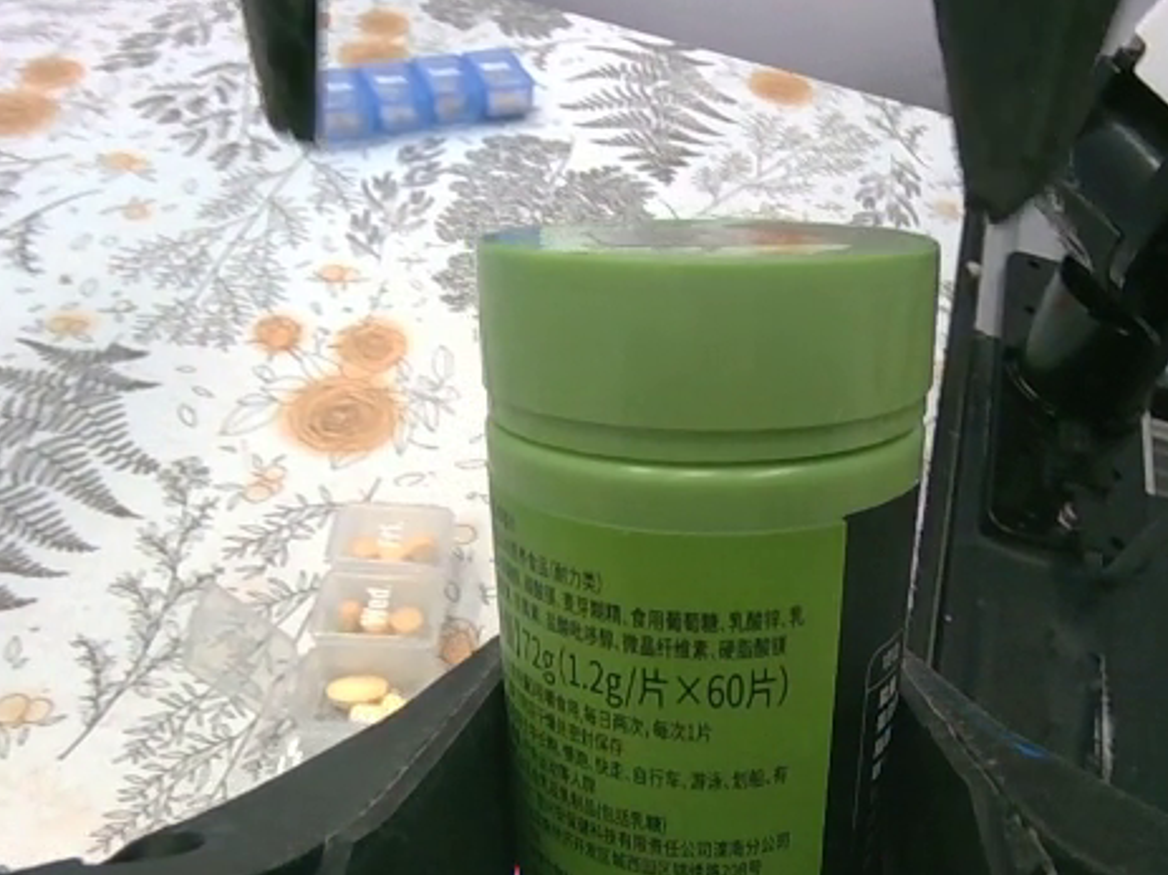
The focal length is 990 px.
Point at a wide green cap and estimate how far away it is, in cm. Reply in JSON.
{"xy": [657, 341], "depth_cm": 8.6}
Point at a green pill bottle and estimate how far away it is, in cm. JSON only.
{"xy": [707, 387], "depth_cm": 8.7}
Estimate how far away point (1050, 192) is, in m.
0.385
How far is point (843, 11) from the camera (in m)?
0.624
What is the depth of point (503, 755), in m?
0.125
